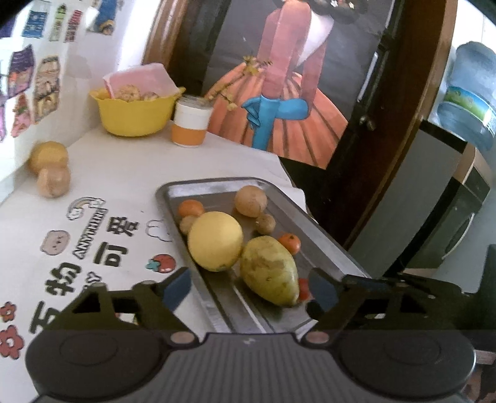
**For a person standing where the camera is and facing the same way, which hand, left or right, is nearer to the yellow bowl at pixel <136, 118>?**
left

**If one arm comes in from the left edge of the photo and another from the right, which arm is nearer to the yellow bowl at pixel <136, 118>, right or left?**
left

